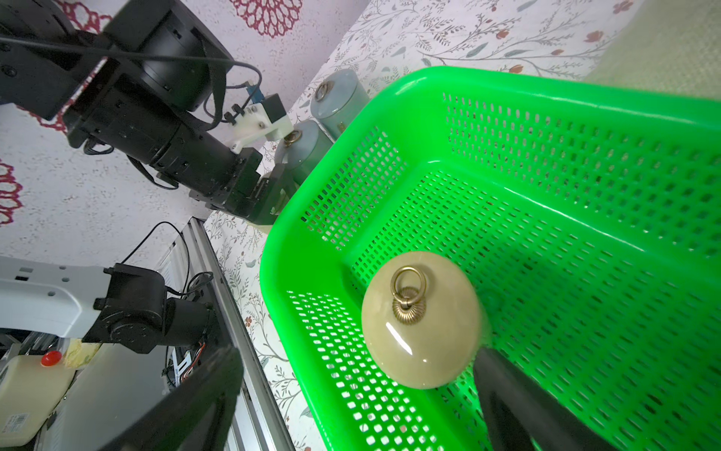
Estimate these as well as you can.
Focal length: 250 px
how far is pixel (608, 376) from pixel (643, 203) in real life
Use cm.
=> About 11.3 cm apart.
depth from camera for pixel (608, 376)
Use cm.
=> Around 17.2 cm.
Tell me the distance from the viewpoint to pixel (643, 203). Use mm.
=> It's about 172 mm away.
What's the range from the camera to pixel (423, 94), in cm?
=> 26.3 cm from the camera.
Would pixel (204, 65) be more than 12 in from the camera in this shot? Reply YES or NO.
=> NO
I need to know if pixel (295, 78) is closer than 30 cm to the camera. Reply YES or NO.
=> NO
